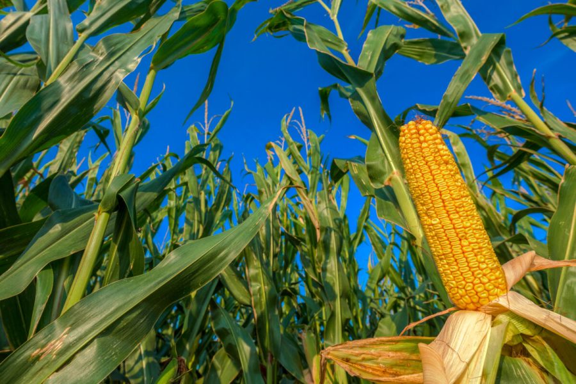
<question>How far back from the lens is the corn cob in millimeters?</question>
<answer>371 mm.</answer>
<question>depth from camera for the spot at [429, 216]
I need it in millimeters.</question>
<answer>378 mm.</answer>
<question>I want to know how far the spot at [86, 315] is from the camera. I need it in millimeters.</question>
<answer>315 mm.</answer>
